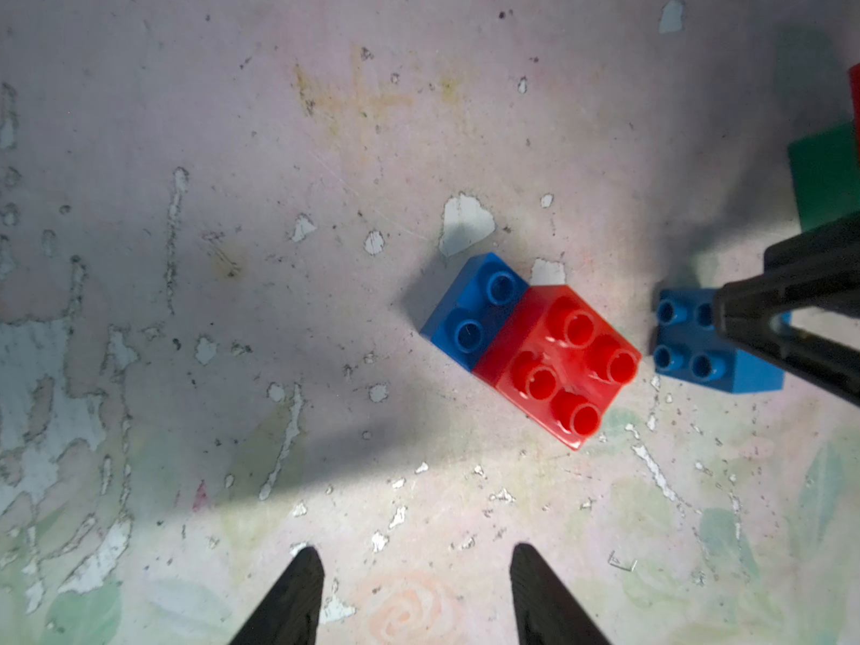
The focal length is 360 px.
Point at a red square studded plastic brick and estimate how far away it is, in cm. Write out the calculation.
Location: (558, 360)
Endpoints: (508, 320), (612, 400)
Apparent size = sqrt((612 - 508)^2 + (400 - 320)^2) = 131 px
True size: about 3.5 cm
Depth = focal length * true size / apparent size = 360 * 3.5 / 131 = 9.6 cm
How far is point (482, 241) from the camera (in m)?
0.12
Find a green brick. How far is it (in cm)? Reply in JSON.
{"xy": [835, 191], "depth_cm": 13.1}
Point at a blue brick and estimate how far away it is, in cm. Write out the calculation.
Location: (472, 313)
Endpoints: (445, 352), (505, 264)
Apparent size = sqrt((505 - 445)^2 + (352 - 264)^2) = 107 px
True size: about 3.0 cm
Depth = focal length * true size / apparent size = 360 * 3.0 / 107 = 10.1 cm
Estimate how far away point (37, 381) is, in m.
0.11
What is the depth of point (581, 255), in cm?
13.0
